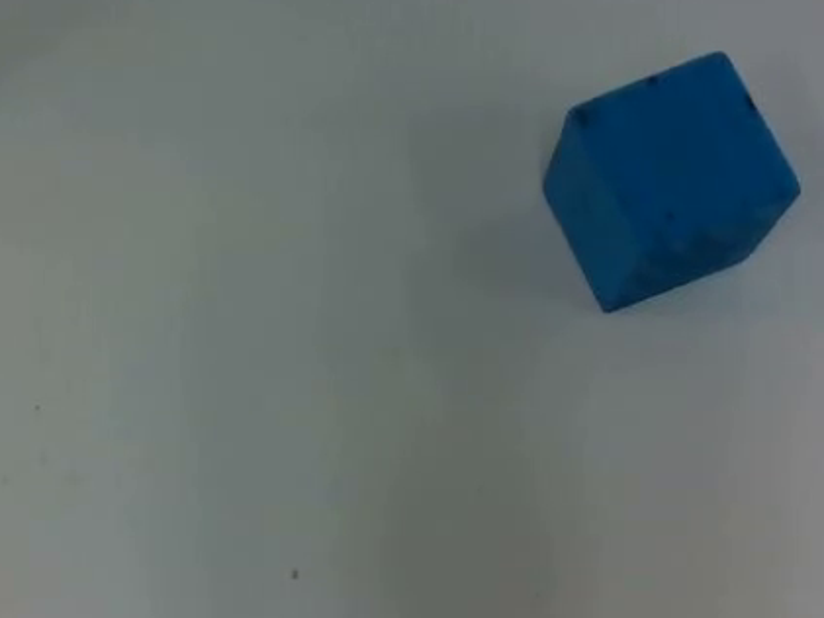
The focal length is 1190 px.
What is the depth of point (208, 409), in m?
0.385
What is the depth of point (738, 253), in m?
0.370
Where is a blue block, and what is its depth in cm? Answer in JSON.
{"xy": [672, 178], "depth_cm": 34.0}
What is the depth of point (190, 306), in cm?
39.5
